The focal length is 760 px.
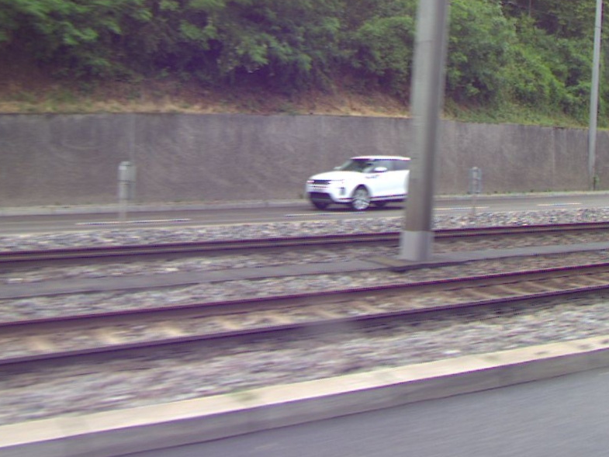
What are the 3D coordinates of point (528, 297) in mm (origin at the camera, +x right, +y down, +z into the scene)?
(2598, 761, 9118)

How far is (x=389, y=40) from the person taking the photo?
100 feet

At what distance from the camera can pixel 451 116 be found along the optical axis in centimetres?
3178

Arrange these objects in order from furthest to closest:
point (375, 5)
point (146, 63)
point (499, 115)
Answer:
point (499, 115), point (375, 5), point (146, 63)

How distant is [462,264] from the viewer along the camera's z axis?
11.7m

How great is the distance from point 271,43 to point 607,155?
22916mm

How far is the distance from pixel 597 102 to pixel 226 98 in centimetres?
2675

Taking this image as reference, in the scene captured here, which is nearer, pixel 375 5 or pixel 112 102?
pixel 112 102

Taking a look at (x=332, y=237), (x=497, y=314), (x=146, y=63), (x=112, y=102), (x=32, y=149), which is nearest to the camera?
(x=497, y=314)

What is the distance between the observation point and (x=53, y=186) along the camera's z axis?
2073 centimetres

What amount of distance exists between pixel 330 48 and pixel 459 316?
21.2 m

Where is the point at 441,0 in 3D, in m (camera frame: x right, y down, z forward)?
(2.12, -3.43, 11.83)

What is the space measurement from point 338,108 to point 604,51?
2440cm

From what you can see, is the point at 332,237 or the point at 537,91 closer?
the point at 332,237

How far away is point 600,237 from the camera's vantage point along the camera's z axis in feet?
49.8

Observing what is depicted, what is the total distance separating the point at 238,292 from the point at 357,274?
2046 mm

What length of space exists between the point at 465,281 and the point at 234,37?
1700 cm

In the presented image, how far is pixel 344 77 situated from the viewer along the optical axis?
30282 millimetres

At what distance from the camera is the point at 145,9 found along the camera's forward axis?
73.1 feet

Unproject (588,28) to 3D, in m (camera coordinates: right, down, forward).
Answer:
(16.46, -11.20, 44.49)

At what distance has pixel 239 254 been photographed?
35.3 feet

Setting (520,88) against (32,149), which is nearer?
(32,149)

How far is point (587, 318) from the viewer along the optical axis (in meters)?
7.16
